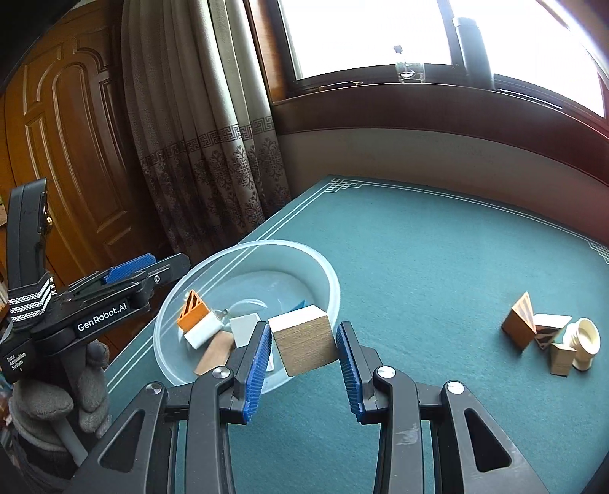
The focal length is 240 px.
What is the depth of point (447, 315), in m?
0.212
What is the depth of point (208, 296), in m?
0.311
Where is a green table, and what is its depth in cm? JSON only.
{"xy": [419, 266], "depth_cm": 27.4}
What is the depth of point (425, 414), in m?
0.064
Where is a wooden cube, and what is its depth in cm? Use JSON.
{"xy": [305, 344], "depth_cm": 11.0}
